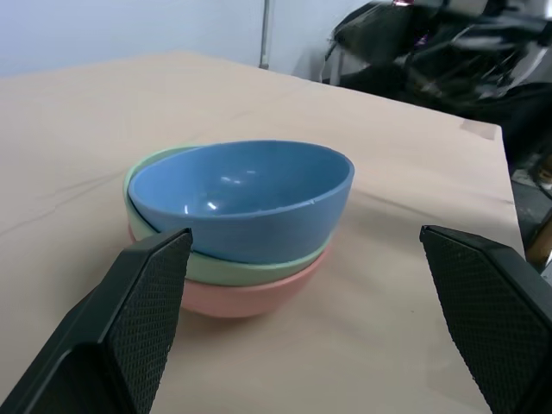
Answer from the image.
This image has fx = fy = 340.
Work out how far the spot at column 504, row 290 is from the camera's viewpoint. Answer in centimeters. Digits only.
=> 6.6
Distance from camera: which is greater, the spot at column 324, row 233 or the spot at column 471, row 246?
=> spot at column 324, row 233
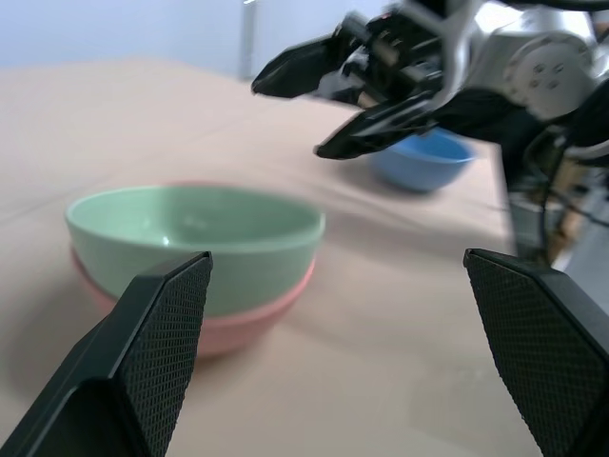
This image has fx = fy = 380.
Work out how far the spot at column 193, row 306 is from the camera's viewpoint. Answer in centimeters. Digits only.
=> 8.9
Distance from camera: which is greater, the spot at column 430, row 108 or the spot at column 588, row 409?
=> spot at column 430, row 108
